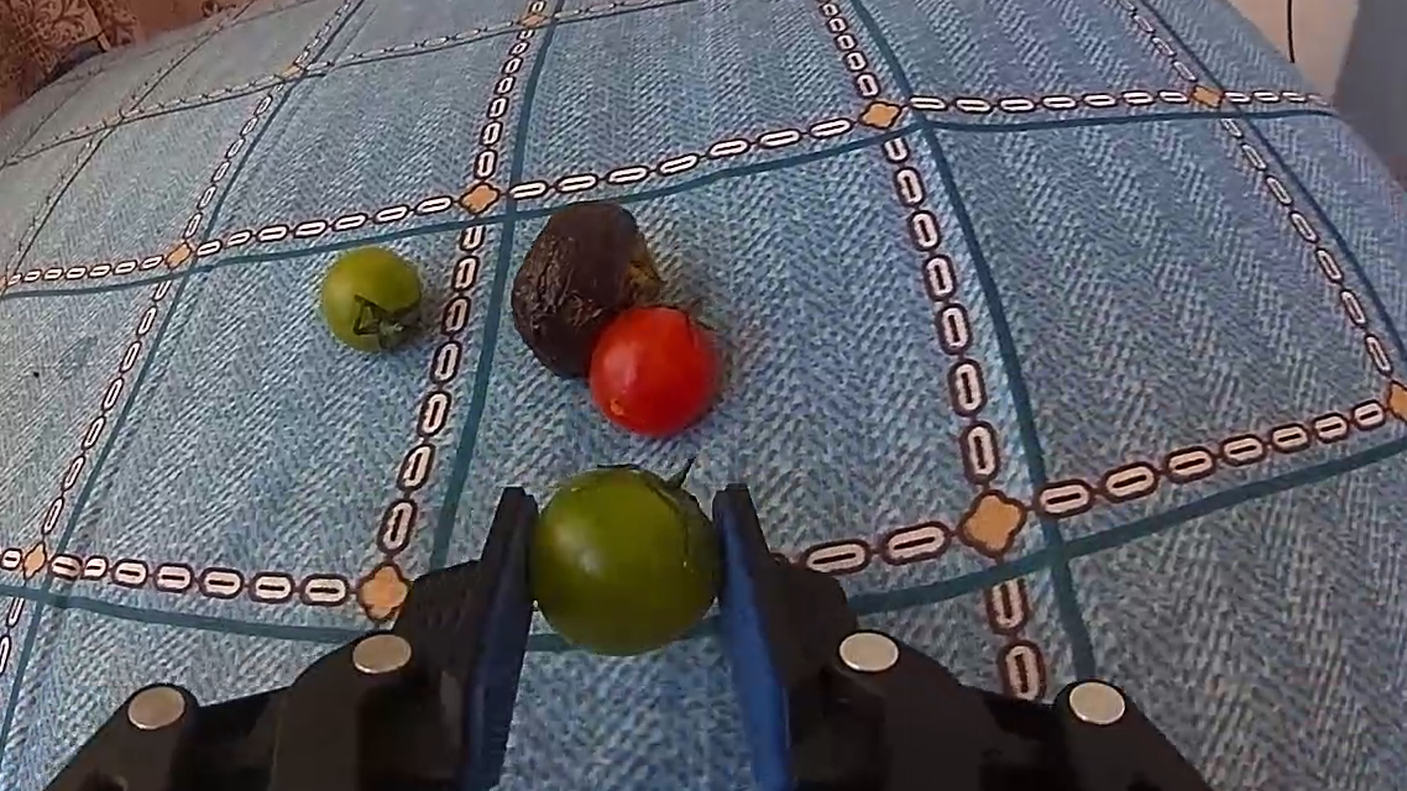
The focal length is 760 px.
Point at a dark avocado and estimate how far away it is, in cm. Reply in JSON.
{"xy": [578, 292], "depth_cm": 16.3}
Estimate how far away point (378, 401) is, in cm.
19.2
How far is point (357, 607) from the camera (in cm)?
15.2
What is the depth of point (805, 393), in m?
0.166
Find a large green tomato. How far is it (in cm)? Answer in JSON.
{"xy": [627, 564], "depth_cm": 10.4}
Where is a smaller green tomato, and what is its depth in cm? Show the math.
Location: (374, 298)
Edges: (370, 245), (370, 351)
Size in the image = 351 - 245 = 106 px
True size ~ 2.8 cm
Depth = focal length * true size / size in the image = 760 * 2.8 / 106 = 20.1 cm
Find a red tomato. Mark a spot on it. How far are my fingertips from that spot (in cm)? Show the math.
Where the fingertips would meet: at (632, 523), depth ~ 12.9 cm
Red tomato: at (654, 368), depth ~ 15.7 cm
Ahead = object depth - fingertip depth = 15.7 - 12.9 = 2.8 cm
Right of the fingertips ~ 0.5 cm
Down from the fingertips ~ -2.5 cm
Total distance = sqrt(ahead**2 + right**2 + down**2) = sqrt(2.8**2 + 0.5**2 + (-2.5)**2) = 3.8 cm
